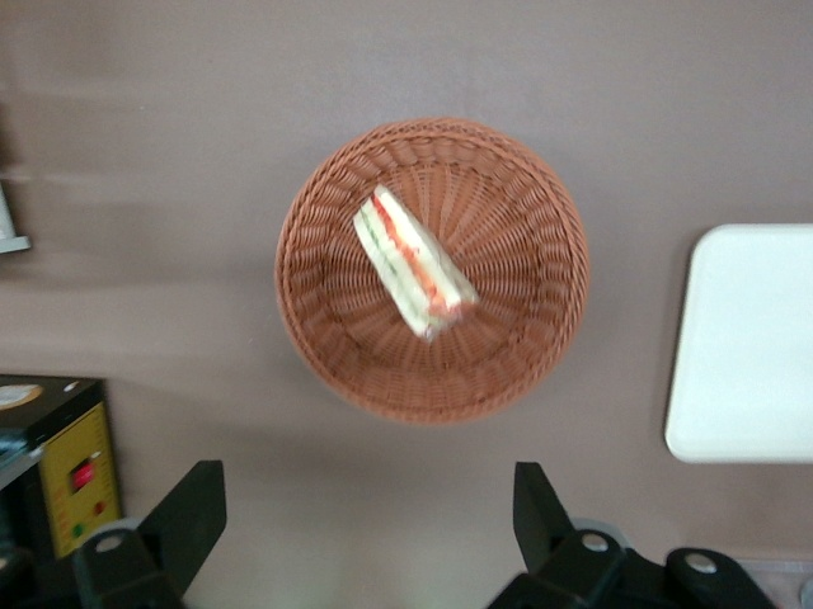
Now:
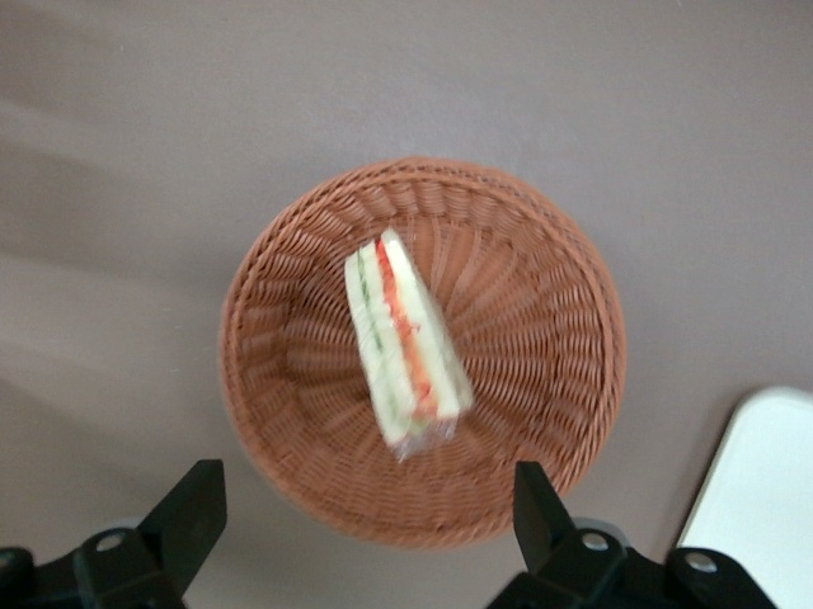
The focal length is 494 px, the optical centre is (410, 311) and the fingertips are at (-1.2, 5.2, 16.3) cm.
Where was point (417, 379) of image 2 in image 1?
[426, 285]
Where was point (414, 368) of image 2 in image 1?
[422, 278]
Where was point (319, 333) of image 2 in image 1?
[349, 280]
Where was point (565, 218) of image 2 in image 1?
[507, 138]
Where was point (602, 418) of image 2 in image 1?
[579, 284]
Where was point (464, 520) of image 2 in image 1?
[497, 390]
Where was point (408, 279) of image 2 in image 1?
[402, 218]
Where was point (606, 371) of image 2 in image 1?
[571, 247]
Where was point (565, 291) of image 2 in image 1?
[526, 194]
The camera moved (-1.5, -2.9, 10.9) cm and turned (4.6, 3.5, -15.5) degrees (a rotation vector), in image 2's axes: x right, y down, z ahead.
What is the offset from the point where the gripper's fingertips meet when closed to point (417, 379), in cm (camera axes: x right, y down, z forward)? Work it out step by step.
Same point in image 1: (426, 285)
Lens distortion: small
With the camera's turn undone = (426, 285) rotated by (-4.6, -3.5, 15.5) degrees = (397, 325)
Parallax in y = 325 - 379 = -54 px
Pixels from centre = 325 - 311 = 14 px
Depth = (focal length * move down - pixels from centre * move ahead) / parallax = (494 * (-2.9) - 14 * 10.9) / (-54) = (-1432.6 - 152.6) / (-54) = -1585.2 / (-54) = 29.4 cm
Right of the camera = (x - centre x) * depth / focal length = (417 - 410) * 29.4 / 494 = 0.4 cm
Down from the camera = (y - centre y) * depth / focal length = (379 - 311) * 29.4 / 494 = 4.0 cm
From the fingertips = (right, down, depth) - fingertips = (0.4, 4.0, 29.4) - (-1.2, 5.2, 16.3) = (1.6, -1.2, 13.1) cm
Would the fingertips close on that exact spot? no
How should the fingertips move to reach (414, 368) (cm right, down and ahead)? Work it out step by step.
Same point in image 1: (422, 278)
Lens distortion: small
With the camera's turn undone = (422, 278) rotated by (-4.6, -3.5, 15.5) degrees = (395, 318)
Parallax in y = 318 - 368 = -50 px
Pixels from centre = 318 - 311 = 7 px
Depth = (focal length * move down - pixels from centre * move ahead) / parallax = (494 * (-2.9) - 7 * 10.9) / (-50) = (-1432.6 - 76.3) / (-50) = -1508.9 / (-50) = 30.2 cm
Right of the camera = (x - centre x) * depth / focal length = (414 - 410) * 30.2 / 494 = 0.2 cm
Down from the camera = (y - centre y) * depth / focal length = (368 - 311) * 30.2 / 494 = 3.5 cm
From the fingertips = (right, down, depth) - fingertips = (0.2, 3.5, 30.2) - (-1.2, 5.2, 16.3) = (1.4, -1.7, 13.9) cm
Would the fingertips close on that exact spot? no
